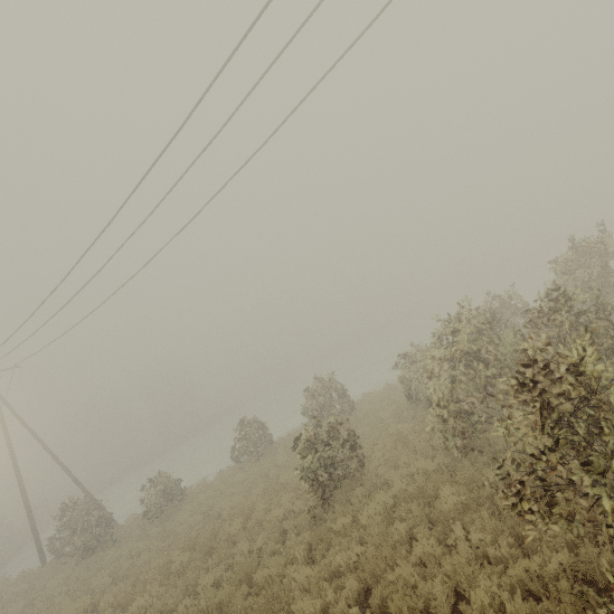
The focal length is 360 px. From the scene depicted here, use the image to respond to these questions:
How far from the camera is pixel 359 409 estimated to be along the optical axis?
19619mm

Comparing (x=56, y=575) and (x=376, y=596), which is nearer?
(x=376, y=596)

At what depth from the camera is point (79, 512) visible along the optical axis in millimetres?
21299

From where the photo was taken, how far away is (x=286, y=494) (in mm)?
12940

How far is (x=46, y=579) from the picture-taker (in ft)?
62.8

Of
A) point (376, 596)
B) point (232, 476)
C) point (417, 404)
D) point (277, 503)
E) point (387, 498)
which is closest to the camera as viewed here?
point (376, 596)

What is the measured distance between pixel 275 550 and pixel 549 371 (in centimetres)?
928

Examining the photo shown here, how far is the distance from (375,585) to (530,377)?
499 cm

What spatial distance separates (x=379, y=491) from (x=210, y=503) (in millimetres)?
10212

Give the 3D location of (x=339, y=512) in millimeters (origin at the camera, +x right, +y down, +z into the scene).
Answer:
(898, 5403, 9709)

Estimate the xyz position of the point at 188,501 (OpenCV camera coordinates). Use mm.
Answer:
(-6059, 10061, 19595)

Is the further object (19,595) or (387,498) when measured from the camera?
(19,595)

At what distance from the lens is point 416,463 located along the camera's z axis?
32.1ft

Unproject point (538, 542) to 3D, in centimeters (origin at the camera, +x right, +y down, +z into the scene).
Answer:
(387, 391, 594)

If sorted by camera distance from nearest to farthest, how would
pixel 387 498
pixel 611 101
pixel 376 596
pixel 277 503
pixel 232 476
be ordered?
pixel 376 596, pixel 387 498, pixel 277 503, pixel 232 476, pixel 611 101

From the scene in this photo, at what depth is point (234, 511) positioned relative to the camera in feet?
46.4

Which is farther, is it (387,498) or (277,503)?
(277,503)

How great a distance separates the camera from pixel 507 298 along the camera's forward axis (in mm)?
14859

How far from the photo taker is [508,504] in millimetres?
5064

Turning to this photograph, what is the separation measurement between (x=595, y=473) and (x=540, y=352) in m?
1.85
